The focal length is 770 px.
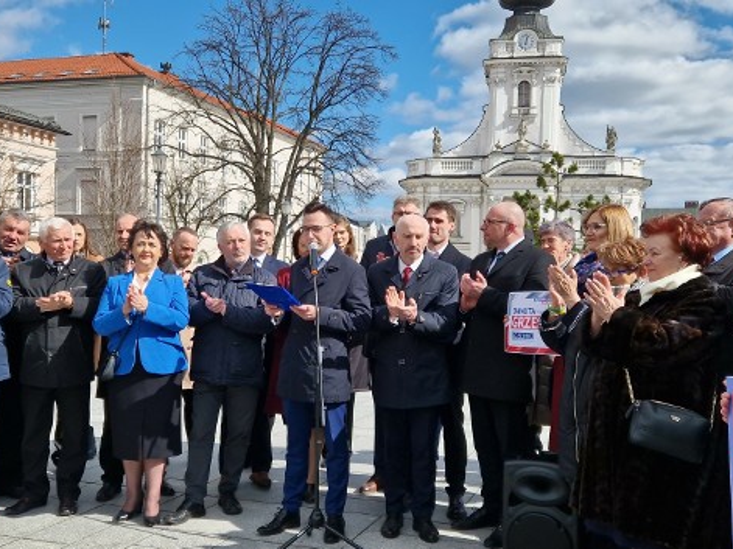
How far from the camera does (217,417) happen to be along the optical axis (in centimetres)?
571

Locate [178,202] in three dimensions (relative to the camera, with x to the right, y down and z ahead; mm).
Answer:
(-8070, -3068, 32544)

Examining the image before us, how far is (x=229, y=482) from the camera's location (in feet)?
18.8

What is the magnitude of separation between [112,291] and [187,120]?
26.4m

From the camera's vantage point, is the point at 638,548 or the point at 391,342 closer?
the point at 638,548

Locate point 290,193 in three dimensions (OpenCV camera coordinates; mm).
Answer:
(-3042, -3223, 30464)

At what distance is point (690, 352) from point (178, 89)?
1292 inches

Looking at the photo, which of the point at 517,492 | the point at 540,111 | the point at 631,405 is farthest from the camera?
the point at 540,111

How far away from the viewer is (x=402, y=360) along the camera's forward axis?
5.19 m

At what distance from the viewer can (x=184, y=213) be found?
32.1 metres

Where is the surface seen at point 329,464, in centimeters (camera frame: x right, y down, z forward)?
(-26, 131, 528)

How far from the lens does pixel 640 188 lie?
69.9m

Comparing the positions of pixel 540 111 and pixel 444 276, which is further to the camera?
pixel 540 111

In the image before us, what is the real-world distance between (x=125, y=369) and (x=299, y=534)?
167cm

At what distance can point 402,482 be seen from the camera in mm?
5327

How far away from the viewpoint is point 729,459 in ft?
11.8

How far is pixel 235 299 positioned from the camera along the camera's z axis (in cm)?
566

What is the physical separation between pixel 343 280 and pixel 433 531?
1801 millimetres

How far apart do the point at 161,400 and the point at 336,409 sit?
4.12 ft

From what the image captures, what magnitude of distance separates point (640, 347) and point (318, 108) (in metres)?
27.0

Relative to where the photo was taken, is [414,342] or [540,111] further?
[540,111]

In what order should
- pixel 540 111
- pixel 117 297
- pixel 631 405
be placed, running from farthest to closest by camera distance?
pixel 540 111
pixel 117 297
pixel 631 405

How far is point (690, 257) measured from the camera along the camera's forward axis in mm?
3909
